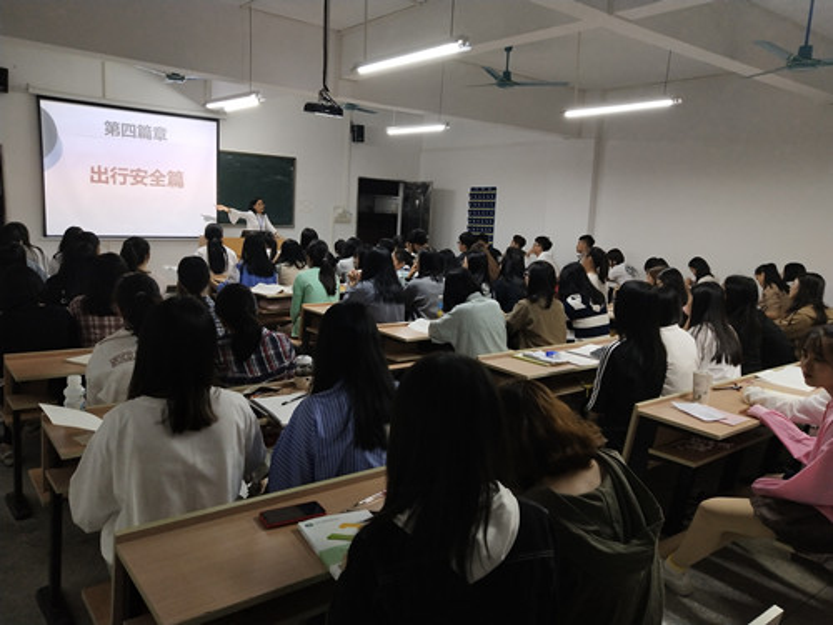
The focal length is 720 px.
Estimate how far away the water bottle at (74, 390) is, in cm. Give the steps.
Endpoints: (74, 374), (73, 408)
Physical size ~ 11.8 cm
Apparent size = sqrt((74 - 73)**2 + (408 - 374)**2) = 34 px
Distance from the camera = focal length * physical size / apparent size = 720 * 11.8 / 34 = 249.9 cm
